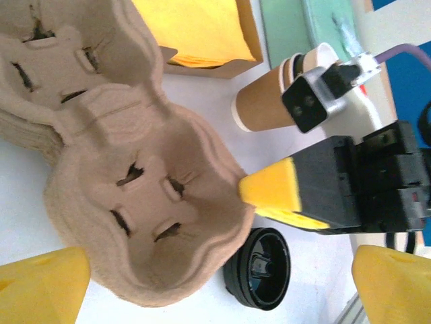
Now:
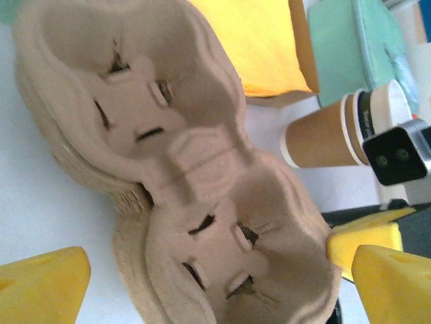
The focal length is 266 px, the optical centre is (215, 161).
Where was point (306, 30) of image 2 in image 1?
[247, 1]
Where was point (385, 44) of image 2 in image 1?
[333, 13]
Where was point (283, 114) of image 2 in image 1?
[234, 84]
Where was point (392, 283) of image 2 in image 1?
on the gripper
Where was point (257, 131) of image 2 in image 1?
[208, 100]
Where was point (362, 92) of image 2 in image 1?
[298, 56]
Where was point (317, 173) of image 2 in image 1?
[272, 138]
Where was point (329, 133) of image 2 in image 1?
[271, 96]
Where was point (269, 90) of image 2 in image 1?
[212, 60]
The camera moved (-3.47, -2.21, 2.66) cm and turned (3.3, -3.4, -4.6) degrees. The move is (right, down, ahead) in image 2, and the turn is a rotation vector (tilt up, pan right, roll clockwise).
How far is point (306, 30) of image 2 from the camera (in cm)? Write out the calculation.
In image 1: (247, 1)
Lens distortion: small
Corrected for the turn = (247, 1) rotated by (-3.3, 3.4, 4.6) degrees = (274, 23)
Disparity in x = 274 - 306 = -32 px
Pixels from centre = 274 - 215 = 59 px
Depth = (focal length × move right - pixels from centre × move ahead) / disparity = (266 × (-3.47) - 59 × 2.66) / (-32) = (-923.02 - 156.94) / (-32) = -1079.96 / (-32) = 33.7 cm
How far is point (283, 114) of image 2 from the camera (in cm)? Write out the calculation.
In image 1: (234, 84)
Lens distortion: small
Corrected for the turn = (234, 84) rotated by (-3.3, 3.4, 4.6) degrees = (255, 102)
Disparity in x = 255 - 283 = -28 px
Pixels from centre = 255 - 215 = 40 px
Depth = (focal length × move right - pixels from centre × move ahead) / disparity = (266 × (-3.47) - 40 × 2.66) / (-28) = (-923.02 - 106.4) / (-28) = -1029.42 / (-28) = 36.8 cm
